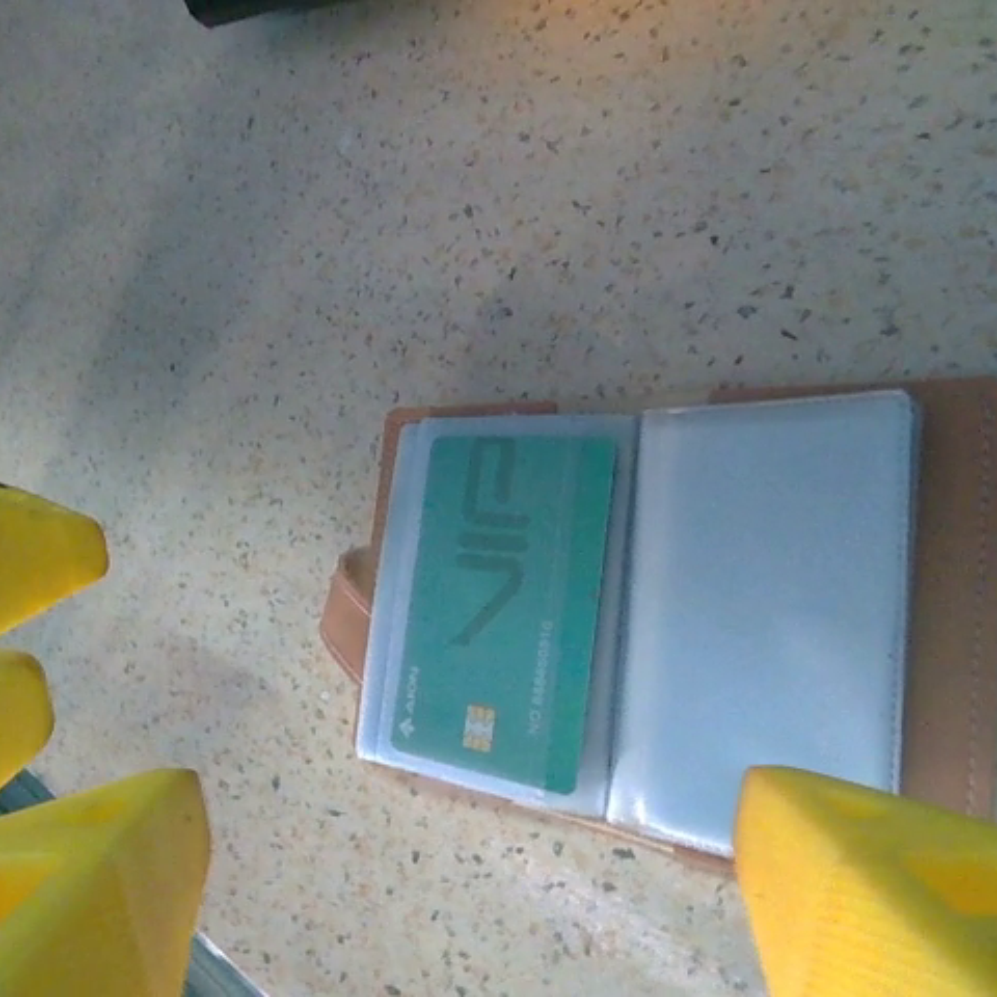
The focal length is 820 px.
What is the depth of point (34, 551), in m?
0.211
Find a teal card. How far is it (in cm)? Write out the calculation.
Location: (518, 507)
Opposite edges: (482, 772), (528, 436)
Size in the image = √((528 - 482)² + (772 - 436)²) = 339 px
Physical size ≈ 8.5 cm
Depth = focal length × physical size / size in the image = 820 × 8.5 / 339 = 20.6 cm
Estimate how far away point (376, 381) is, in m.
0.263
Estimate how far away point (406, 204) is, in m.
0.266
